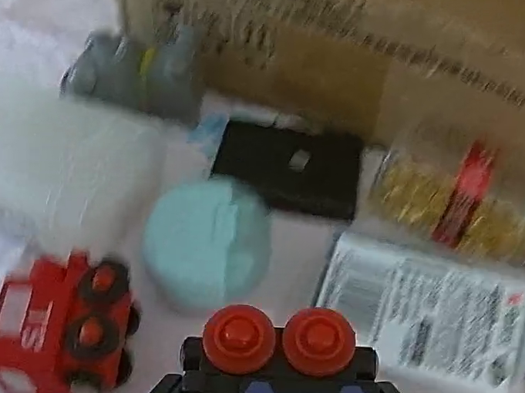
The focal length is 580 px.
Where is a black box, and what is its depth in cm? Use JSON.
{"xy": [292, 169], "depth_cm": 26.0}
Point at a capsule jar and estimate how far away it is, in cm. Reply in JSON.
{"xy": [469, 193], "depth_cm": 22.0}
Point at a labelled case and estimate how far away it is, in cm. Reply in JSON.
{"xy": [439, 324], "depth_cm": 20.5}
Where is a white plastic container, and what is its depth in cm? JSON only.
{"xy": [45, 162], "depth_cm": 20.9}
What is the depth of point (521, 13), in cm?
37.3
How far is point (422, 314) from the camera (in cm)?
20.7
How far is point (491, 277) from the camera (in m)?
0.209
